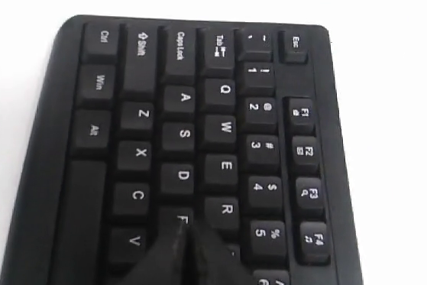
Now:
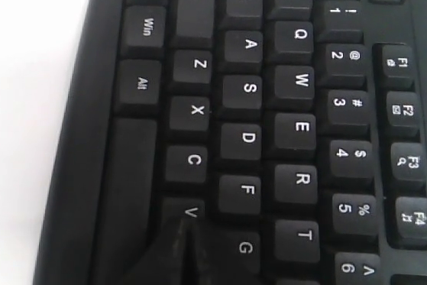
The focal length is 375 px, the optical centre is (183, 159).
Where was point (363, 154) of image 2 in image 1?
[275, 187]
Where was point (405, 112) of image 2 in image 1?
[306, 153]
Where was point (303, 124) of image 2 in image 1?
[227, 164]
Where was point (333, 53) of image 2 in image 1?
[250, 105]
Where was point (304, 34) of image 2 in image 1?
[228, 89]
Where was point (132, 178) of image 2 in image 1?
[84, 212]
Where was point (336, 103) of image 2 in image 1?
[253, 146]
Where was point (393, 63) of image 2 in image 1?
[297, 113]
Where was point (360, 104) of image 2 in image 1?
[272, 146]
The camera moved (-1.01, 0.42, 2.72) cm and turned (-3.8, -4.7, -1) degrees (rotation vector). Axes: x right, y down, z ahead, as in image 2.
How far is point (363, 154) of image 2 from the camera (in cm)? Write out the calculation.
Same point in image 1: (275, 187)
Lens distortion: small
Corrected for the turn = (275, 187) rotated by (3.8, 4.7, 1) degrees = (308, 164)
Parallax in x = 308 - 363 = -55 px
Pixels from centre = 308 - 183 = 125 px
Depth = (focal length * move right - pixels from centre * move ahead) / parallax = (375 * (-1.01) - 125 * 2.72) / (-55) = (-378.75 - 340) / (-55) = -718.75 / (-55) = 13.1 cm
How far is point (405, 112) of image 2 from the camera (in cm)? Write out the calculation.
Same point in image 1: (306, 153)
Lens distortion: small
Corrected for the turn = (306, 153) rotated by (3.8, 4.7, 1) degrees = (342, 130)
Parallax in x = 342 - 405 = -63 px
Pixels from centre = 342 - 183 = 159 px
Depth = (focal length * move right - pixels from centre * move ahead) / parallax = (375 * (-1.01) - 159 * 2.72) / (-63) = (-378.75 - 432.48) / (-63) = -811.23 / (-63) = 12.9 cm
